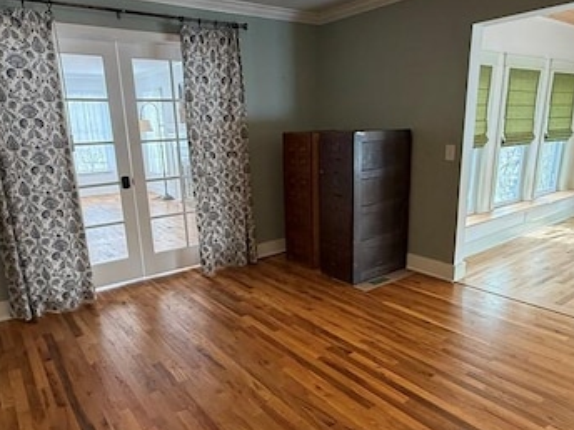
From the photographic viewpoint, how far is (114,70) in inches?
140

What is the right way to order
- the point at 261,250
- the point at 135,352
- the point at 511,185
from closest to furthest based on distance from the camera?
the point at 135,352, the point at 261,250, the point at 511,185

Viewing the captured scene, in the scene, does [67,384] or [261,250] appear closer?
[67,384]

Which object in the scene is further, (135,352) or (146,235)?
(146,235)

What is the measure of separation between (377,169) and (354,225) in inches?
21.3

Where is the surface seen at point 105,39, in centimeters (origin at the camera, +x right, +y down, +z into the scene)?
(-145, -139, 347)

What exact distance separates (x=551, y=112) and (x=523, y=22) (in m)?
1.44

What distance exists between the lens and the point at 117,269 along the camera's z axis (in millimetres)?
3806

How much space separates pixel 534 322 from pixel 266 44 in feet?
11.4

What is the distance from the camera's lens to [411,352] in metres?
2.60

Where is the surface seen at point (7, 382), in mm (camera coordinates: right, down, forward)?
(-1631, 988, 2410)

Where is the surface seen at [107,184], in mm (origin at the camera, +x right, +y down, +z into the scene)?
(-1531, -248, 3626)

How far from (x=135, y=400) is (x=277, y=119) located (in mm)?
3167

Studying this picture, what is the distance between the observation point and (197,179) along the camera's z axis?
398 centimetres

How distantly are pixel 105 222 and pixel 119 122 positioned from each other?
87 centimetres

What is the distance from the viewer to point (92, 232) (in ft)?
12.0

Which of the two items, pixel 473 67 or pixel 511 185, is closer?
pixel 473 67

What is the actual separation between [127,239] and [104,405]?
1895 mm

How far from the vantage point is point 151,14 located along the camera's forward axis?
3611 millimetres

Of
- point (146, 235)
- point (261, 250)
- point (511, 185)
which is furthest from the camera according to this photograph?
point (511, 185)

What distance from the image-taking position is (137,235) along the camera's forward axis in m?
3.88

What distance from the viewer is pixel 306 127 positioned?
481cm

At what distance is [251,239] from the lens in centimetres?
435
